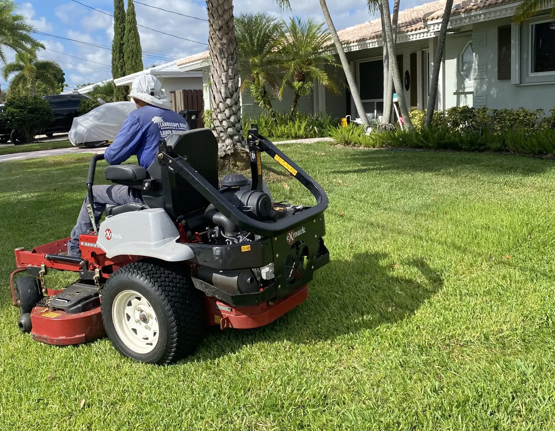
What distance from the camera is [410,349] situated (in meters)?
3.28

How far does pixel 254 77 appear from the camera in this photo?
1779cm

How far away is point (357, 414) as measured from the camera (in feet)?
8.73

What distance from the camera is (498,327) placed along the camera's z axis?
11.3ft

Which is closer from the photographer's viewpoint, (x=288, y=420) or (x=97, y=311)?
(x=288, y=420)

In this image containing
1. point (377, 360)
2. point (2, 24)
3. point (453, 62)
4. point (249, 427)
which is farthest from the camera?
point (2, 24)

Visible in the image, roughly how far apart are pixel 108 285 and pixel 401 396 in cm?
186

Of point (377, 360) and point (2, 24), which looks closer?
point (377, 360)

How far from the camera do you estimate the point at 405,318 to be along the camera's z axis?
3718mm

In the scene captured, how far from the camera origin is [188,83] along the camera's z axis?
27.4m

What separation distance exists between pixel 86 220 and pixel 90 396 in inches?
57.0

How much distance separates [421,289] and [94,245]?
250 centimetres

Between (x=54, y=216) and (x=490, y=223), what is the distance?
5.67 metres

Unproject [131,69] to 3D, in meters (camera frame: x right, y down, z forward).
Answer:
(-10.33, -10.33, 37.82)

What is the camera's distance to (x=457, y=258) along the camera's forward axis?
480 cm

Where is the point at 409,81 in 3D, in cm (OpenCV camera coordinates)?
(440, -448, 1767)

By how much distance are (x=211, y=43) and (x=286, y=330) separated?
6.28 meters

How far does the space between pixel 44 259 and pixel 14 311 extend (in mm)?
545

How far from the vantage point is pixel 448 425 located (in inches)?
99.0

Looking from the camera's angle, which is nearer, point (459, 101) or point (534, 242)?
point (534, 242)

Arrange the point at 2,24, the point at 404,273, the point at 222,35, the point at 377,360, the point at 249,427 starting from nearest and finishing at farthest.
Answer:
the point at 249,427 < the point at 377,360 < the point at 404,273 < the point at 222,35 < the point at 2,24

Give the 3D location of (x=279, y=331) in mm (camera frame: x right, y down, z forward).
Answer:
(12, 800, 3679)

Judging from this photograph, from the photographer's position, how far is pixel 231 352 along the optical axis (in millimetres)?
3426
